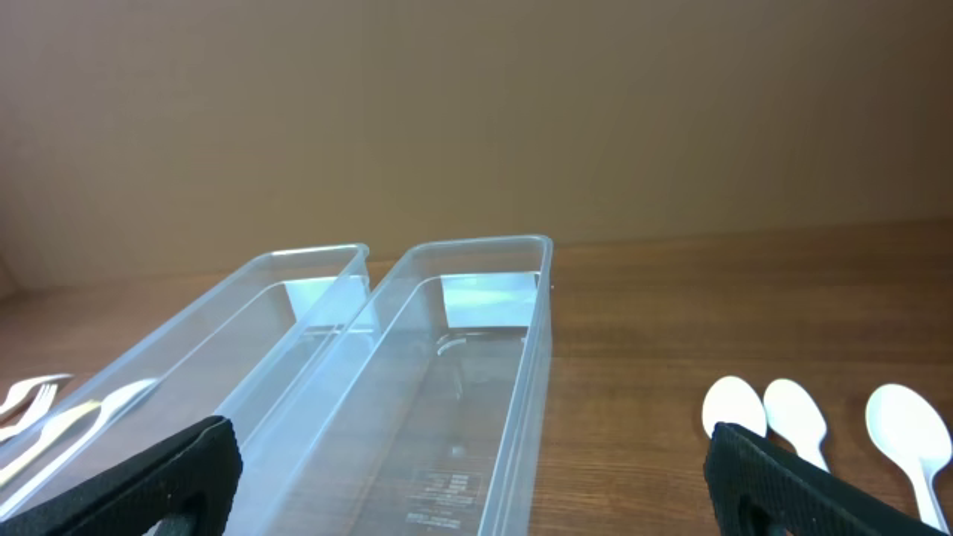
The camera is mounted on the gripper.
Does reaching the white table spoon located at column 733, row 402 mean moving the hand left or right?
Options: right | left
right
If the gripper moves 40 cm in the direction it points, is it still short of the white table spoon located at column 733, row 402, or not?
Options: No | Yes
No
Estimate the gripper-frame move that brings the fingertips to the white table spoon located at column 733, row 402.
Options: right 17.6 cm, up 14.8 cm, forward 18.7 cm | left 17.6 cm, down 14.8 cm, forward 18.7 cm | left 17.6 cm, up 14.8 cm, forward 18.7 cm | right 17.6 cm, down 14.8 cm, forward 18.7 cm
right 17.6 cm, down 14.8 cm, forward 18.7 cm
